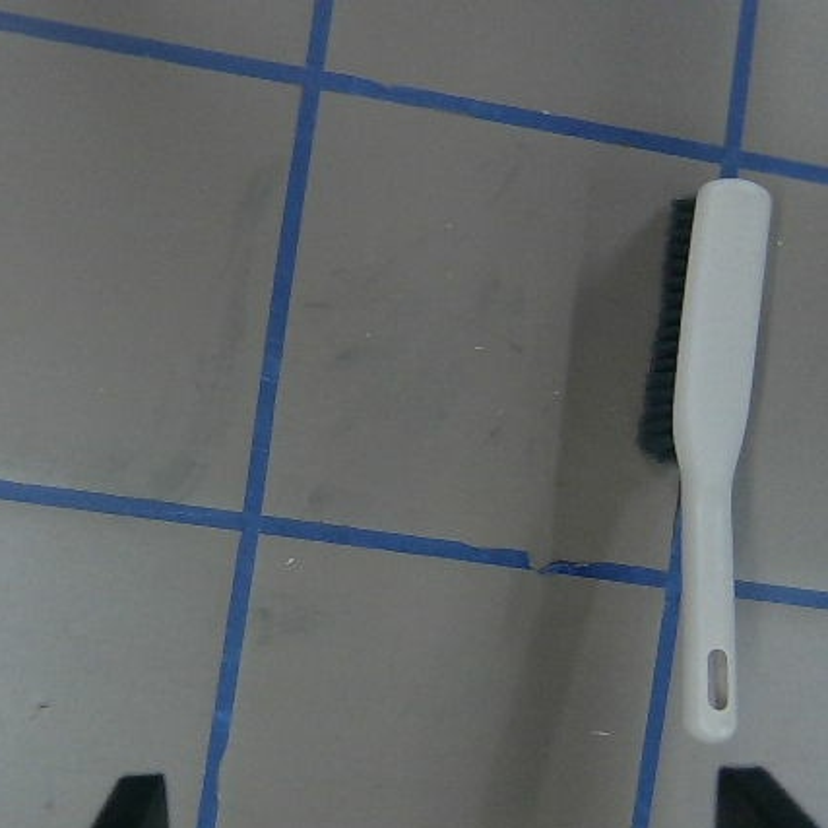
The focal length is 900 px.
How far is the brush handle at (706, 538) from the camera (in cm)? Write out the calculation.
Actual size ≈ 29.2 cm
Edge pixels: (693, 734), (730, 179)
Apparent size = sqrt((730 - 693)^2 + (734 - 179)^2) = 556 px
Distance = focal length * actual size / apparent size = 900 * 29.2 / 556 = 47.3 cm
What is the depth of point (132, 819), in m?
0.128
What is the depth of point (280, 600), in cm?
48.8
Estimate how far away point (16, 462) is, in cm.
48.1
